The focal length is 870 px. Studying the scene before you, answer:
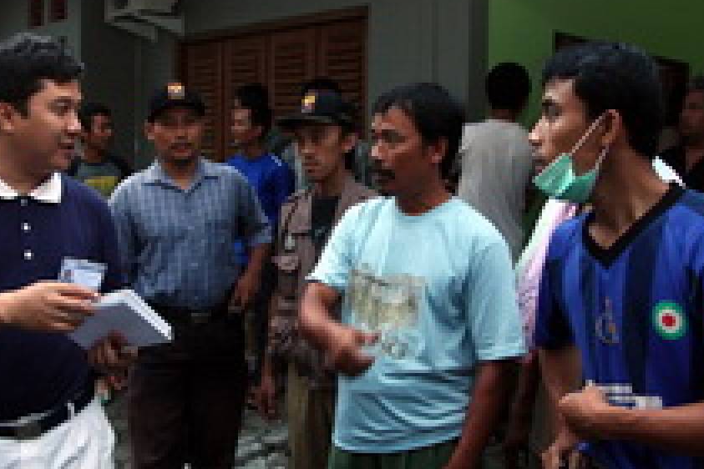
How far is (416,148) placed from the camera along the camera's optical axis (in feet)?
8.33

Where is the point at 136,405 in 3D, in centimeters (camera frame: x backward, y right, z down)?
(-377, -94, 74)

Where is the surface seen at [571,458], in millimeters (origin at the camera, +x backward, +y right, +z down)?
(-1988, 491, 502)

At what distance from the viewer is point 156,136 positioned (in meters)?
3.82

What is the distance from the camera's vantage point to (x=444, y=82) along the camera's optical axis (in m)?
6.35

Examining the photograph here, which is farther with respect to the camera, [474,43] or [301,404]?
[474,43]

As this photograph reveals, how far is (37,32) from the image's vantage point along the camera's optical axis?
10.0 m

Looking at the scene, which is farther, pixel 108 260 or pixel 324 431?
pixel 324 431

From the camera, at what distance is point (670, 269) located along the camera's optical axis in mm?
1664

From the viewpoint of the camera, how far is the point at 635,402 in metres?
1.71

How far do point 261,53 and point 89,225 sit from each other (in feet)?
18.9

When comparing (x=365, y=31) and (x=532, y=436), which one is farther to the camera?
(x=365, y=31)

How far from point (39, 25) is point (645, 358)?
378 inches

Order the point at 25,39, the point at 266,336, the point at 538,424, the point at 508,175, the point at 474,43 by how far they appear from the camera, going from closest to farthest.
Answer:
the point at 25,39
the point at 538,424
the point at 266,336
the point at 508,175
the point at 474,43

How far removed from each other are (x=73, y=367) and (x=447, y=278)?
1.02 m

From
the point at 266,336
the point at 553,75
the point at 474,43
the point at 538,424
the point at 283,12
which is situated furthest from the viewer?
the point at 283,12

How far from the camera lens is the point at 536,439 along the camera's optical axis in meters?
2.75

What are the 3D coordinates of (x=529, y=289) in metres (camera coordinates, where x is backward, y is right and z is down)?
(-2.68, 0.53, 0.17)

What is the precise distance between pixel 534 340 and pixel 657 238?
0.55 metres

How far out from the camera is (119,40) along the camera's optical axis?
9.13 meters

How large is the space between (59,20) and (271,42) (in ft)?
10.2

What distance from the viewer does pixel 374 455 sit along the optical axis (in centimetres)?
243

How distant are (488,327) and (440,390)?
0.22 meters
